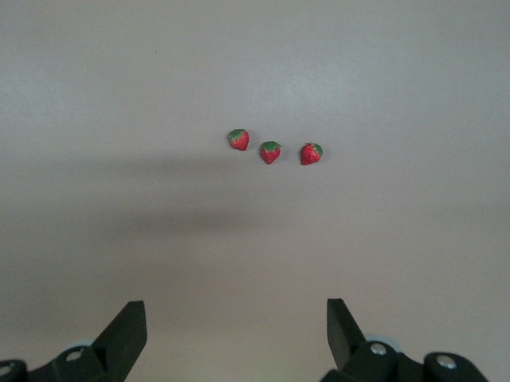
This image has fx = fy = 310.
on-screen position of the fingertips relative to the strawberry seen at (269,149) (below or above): below
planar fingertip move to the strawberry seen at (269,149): 3.4 centimetres right, then 8.9 centimetres up
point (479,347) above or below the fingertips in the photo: below
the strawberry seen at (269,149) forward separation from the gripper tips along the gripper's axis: 33.2 centimetres
